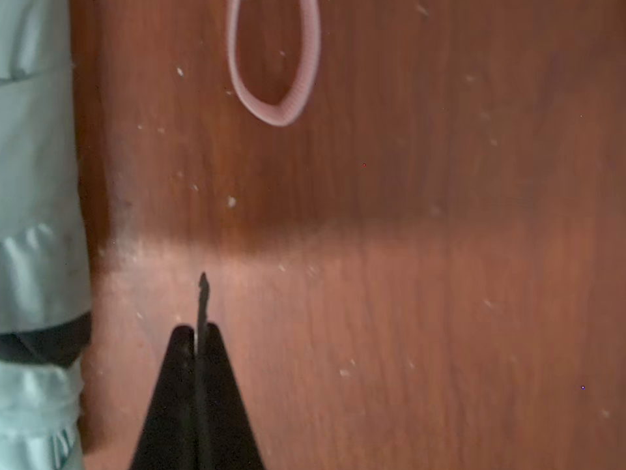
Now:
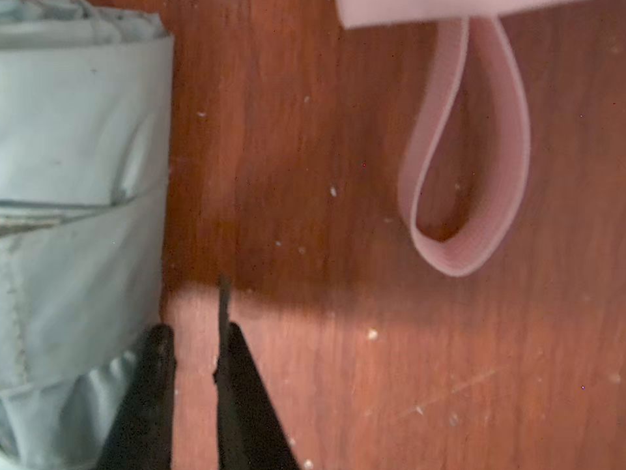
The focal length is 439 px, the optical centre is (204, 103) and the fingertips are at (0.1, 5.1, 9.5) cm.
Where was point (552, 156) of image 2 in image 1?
[353, 19]
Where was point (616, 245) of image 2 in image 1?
[416, 90]
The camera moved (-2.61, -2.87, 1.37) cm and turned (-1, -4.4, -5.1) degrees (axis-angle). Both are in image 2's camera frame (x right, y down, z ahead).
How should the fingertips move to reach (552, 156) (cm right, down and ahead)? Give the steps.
In image 1: (353, 19)
Lens distortion: small
With the camera's turn undone = (353, 19) rotated by (1, 4.4, 5.1) degrees = (400, 24)
Parallax in x = 400 - 552 = -152 px
Pixels from centre = 400 - 204 = 196 px
Depth = (focal length * move right - pixels from centre * move ahead) / parallax = (439 * (-2.61) - 196 * 1.37) / (-152) = (-1145.79 - 268.52) / (-152) = -1414.31 / (-152) = 9.3 cm
Right of the camera = (x - centre x) * depth / focal length = (552 - 204) * 9.3 / 439 = 7.4 cm
Down from the camera = (y - centre y) * depth / focal length = (156 - 103) * 9.3 / 439 = 1.1 cm
Offset = (right, down, depth) - fingertips = (7.4, 1.1, 9.3) - (0.1, 5.1, 9.5) = (7.3, -4.0, -0.2) cm
Between the fingers? no
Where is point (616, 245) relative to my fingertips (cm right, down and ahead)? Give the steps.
In image 1: (416, 90)
Lens distortion: small
With the camera's turn undone = (416, 90) rotated by (1, 4.4, 5.1) degrees = (460, 103)
Parallax in x = 460 - 616 = -156 px
Pixels from centre = 460 - 204 = 256 px
Depth = (focal length * move right - pixels from centre * move ahead) / parallax = (439 * (-2.61) - 256 * 1.37) / (-156) = (-1145.79 - 350.72) / (-156) = -1496.51 / (-156) = 9.6 cm
Right of the camera: about 9.1 cm
Down from the camera: about 2.9 cm
Offset = (right, down, depth) - fingertips = (9.1, 2.9, 9.6) - (0.1, 5.1, 9.5) = (9.0, -2.2, 0.1) cm
Between the fingers? no
